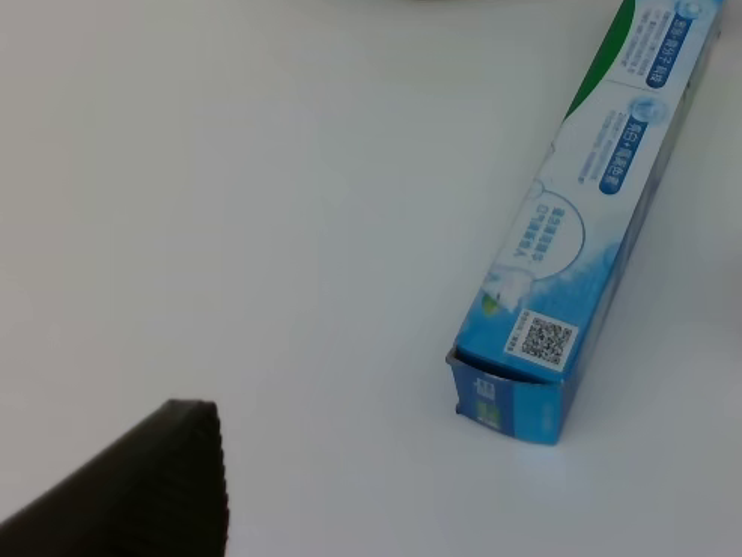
Query: To slide the blue-green toothpaste box located at (604, 179) away from the centre of the photo, which side of it should you push on, left or right?
Result: Left
Query: In a vertically flipped version of this photo, is the blue-green toothpaste box located at (604, 179) on the left or right?
Result: Right
